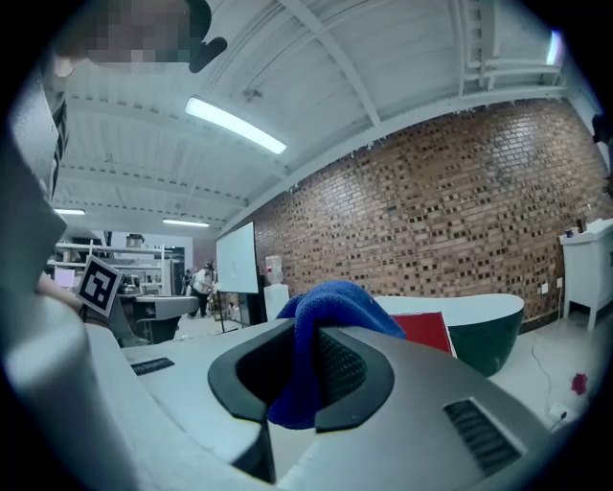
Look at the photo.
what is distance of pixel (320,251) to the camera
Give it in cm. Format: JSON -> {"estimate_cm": 239.3}
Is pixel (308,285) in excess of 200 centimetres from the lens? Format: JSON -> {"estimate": true}
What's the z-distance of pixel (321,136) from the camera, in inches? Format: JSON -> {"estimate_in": 91.9}
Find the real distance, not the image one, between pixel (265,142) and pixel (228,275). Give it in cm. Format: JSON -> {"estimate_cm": 233.2}
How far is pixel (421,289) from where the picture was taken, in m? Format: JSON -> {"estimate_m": 1.388}
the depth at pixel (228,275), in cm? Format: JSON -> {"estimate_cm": 251.4}
